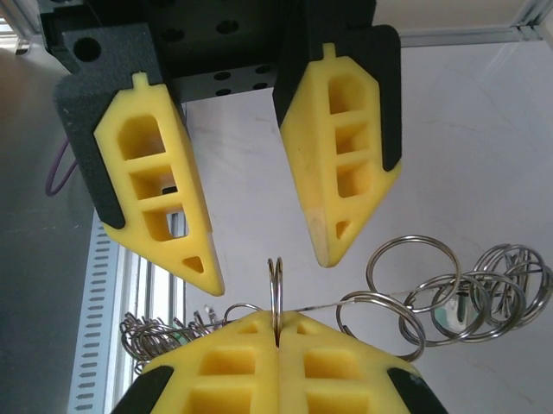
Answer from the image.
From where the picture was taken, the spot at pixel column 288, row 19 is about 10.2 centimeters away.
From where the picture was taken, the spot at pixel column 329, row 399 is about 5.8 centimeters away.
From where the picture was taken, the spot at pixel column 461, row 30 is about 72.6 centimeters away.
